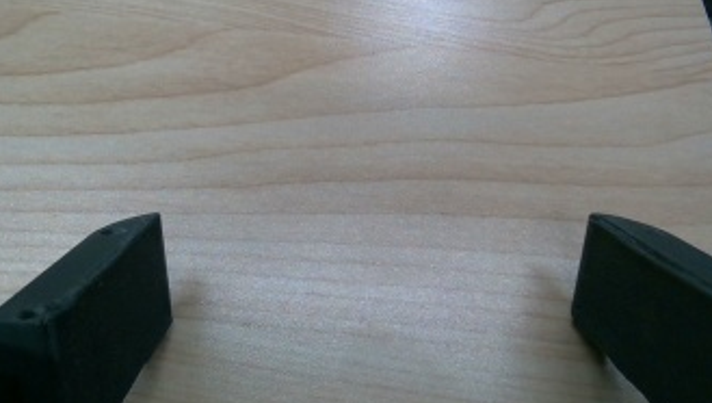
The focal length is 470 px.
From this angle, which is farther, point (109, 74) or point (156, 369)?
point (109, 74)

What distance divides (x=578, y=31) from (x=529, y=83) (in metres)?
0.03

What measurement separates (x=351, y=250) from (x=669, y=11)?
0.416 feet

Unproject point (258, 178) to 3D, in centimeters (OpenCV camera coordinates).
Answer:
(-2.4, -0.6, 11.5)

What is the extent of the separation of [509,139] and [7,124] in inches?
5.19

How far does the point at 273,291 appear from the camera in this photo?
10.2cm

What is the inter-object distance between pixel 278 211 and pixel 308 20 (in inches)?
2.55

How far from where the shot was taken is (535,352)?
0.322 ft

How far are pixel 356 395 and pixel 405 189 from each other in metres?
0.05

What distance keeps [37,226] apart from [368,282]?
0.08 m

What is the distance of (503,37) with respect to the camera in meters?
0.14

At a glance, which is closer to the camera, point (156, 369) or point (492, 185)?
point (156, 369)

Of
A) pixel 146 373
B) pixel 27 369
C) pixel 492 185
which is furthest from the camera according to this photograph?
pixel 492 185

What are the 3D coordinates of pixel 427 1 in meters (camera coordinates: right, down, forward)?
(0.022, -0.062, 0.148)

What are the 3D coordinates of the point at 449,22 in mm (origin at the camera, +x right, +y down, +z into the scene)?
(28, -54, 143)

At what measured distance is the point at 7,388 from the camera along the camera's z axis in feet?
0.18

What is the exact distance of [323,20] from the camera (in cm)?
14.2

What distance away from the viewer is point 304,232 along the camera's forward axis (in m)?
0.11

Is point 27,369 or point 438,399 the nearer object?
point 27,369

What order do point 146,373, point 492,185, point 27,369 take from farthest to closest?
1. point 492,185
2. point 146,373
3. point 27,369

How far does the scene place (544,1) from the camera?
15.0cm

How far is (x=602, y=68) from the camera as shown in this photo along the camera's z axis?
0.450 ft

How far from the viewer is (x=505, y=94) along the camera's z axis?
131 millimetres
